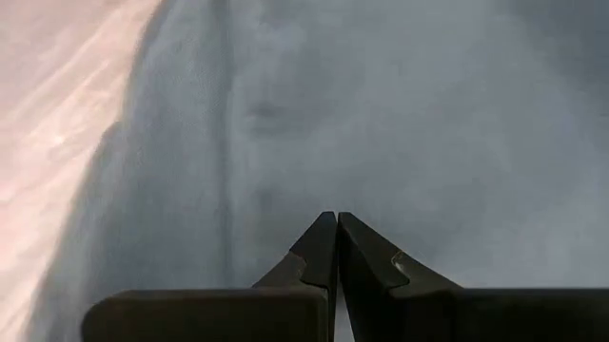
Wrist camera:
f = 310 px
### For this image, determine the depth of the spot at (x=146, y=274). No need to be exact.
11cm

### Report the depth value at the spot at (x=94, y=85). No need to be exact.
12cm

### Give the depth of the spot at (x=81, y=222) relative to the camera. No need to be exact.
11cm

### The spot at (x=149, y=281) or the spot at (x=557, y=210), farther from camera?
the spot at (x=557, y=210)

